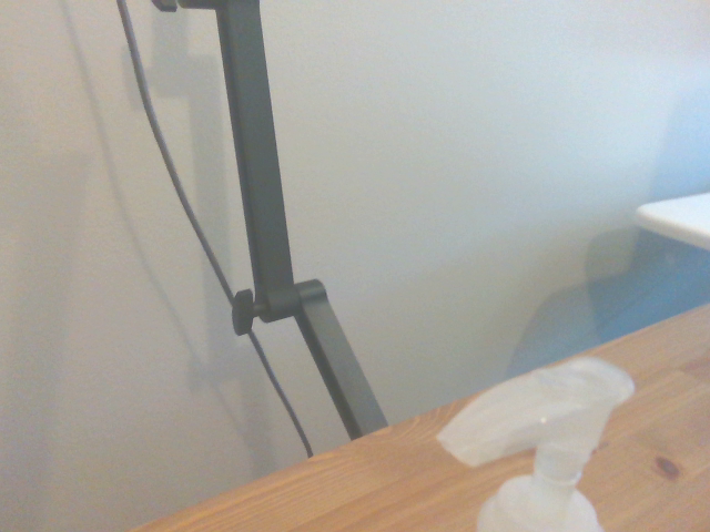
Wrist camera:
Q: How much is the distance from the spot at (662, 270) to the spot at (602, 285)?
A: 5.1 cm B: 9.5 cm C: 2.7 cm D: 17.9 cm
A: D
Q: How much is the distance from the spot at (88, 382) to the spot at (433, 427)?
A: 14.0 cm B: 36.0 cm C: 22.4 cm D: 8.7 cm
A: B
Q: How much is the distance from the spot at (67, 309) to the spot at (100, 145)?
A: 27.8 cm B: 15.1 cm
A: B
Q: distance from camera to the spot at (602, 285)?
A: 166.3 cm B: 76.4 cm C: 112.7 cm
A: C
